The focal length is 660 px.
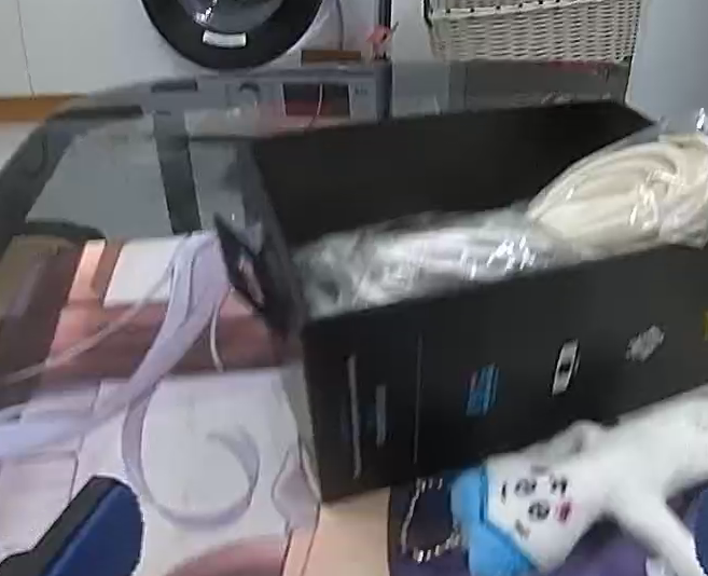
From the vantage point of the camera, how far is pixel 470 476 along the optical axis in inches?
7.33

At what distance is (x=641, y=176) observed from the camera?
0.207 metres

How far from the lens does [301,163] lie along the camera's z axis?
259mm

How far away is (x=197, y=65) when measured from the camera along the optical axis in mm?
1373

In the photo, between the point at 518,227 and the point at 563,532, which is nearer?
the point at 563,532

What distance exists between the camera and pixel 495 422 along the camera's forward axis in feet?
0.662

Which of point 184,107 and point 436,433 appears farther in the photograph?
point 184,107

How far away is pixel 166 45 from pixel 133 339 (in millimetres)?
1400

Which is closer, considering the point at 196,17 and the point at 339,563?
the point at 339,563

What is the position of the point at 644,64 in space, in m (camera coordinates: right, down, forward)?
(0.223, -0.176, 0.458)

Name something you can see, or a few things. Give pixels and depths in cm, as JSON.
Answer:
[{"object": "black box", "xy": [532, 351], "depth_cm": 18.8}]

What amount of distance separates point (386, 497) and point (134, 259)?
0.186 metres

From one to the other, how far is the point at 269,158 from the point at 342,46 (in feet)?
3.910

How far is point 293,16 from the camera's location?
1.250 m

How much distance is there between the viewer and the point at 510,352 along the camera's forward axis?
0.609 feet

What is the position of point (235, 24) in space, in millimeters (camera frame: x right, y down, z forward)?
(-263, -561, 1326)

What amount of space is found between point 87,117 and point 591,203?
473 millimetres

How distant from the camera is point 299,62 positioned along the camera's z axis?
1.363 m
